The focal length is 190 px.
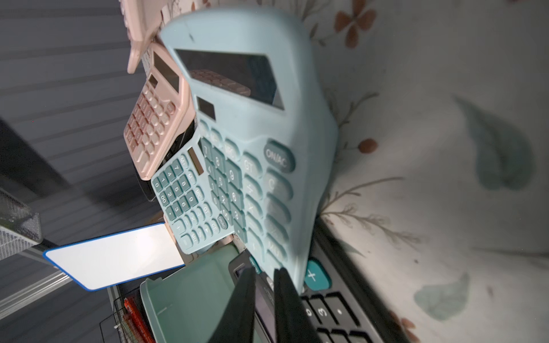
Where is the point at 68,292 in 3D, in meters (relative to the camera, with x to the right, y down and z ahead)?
(-0.782, 0.463, 0.762)

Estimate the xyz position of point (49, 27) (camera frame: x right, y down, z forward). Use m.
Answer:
(-0.368, -0.223, 0.326)

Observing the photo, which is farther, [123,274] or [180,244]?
[123,274]

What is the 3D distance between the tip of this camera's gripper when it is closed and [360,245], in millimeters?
57

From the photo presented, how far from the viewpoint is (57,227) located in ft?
2.032

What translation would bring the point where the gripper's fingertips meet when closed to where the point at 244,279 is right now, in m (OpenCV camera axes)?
(-0.010, -0.006, -0.013)

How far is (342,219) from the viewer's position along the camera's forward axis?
11.6 centimetres

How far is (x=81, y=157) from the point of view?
50.9 cm

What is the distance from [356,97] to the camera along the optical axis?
3.25 inches

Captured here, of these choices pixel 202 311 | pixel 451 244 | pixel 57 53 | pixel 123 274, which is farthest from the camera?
pixel 123 274

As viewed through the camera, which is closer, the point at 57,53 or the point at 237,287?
the point at 237,287

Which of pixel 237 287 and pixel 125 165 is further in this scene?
pixel 125 165

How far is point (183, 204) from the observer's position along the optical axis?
26.3cm

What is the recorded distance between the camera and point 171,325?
0.846 ft

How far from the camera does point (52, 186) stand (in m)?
0.518

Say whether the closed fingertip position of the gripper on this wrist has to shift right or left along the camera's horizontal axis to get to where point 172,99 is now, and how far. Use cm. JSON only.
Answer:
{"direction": "left", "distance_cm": 11.7}

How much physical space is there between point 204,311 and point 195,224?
0.410 feet

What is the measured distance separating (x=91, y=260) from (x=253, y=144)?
67.7 cm

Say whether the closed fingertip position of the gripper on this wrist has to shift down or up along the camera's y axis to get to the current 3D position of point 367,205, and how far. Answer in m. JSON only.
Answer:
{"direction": "up", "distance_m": 0.033}

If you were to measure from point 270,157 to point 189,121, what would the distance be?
0.195 m

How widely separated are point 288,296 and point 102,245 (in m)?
0.628

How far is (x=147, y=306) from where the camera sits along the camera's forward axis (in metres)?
0.266

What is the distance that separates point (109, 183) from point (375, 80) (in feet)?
2.556

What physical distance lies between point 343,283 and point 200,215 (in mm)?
194

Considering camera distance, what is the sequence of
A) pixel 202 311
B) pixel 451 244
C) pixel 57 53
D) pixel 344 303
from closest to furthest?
pixel 451 244 < pixel 344 303 < pixel 202 311 < pixel 57 53

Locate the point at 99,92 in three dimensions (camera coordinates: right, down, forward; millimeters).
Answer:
(-376, -159, 434)

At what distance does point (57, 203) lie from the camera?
560mm
